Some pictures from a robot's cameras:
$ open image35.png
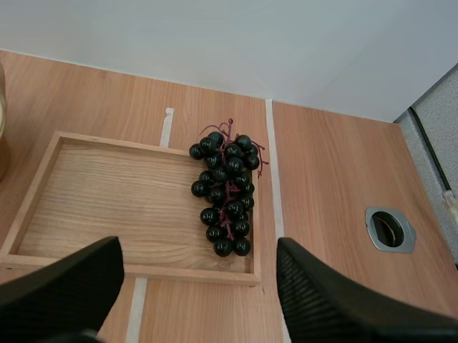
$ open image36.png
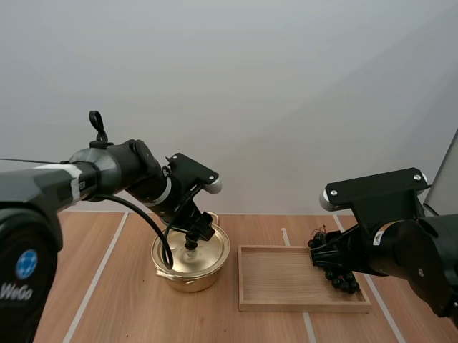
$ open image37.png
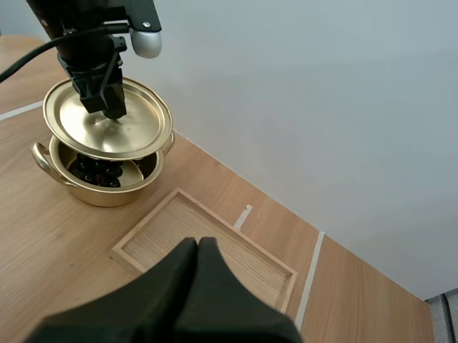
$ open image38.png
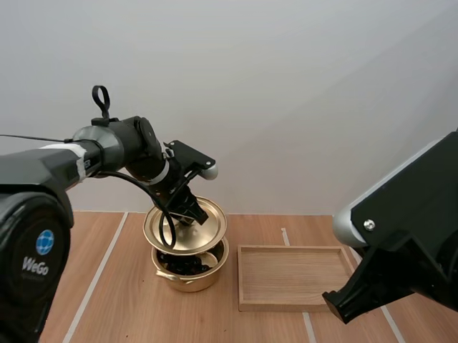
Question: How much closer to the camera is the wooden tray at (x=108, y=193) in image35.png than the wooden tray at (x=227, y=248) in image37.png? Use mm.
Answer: 141 mm

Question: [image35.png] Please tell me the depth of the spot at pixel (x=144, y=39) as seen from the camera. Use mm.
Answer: 390 mm

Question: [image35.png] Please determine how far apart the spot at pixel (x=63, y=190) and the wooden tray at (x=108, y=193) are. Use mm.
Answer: 50 mm

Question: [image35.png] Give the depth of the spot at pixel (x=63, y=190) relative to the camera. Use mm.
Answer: 319 mm

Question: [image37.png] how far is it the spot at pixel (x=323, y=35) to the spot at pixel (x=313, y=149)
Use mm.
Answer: 188 mm

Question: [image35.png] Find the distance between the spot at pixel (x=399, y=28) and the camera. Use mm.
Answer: 371 mm

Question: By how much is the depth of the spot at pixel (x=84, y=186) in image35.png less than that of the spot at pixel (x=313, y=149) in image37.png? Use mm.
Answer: 178 mm

